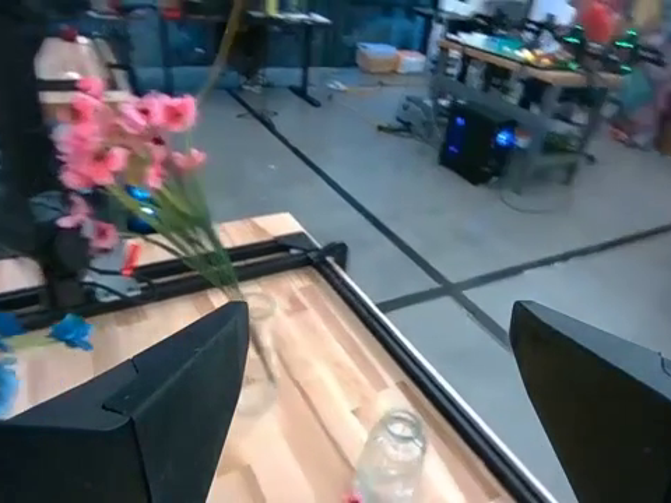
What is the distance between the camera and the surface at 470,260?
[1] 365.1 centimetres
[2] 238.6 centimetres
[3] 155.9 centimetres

2

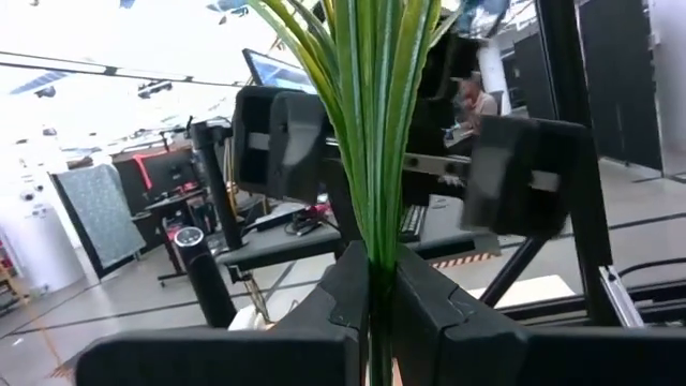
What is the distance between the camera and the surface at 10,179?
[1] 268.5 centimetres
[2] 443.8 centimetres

2

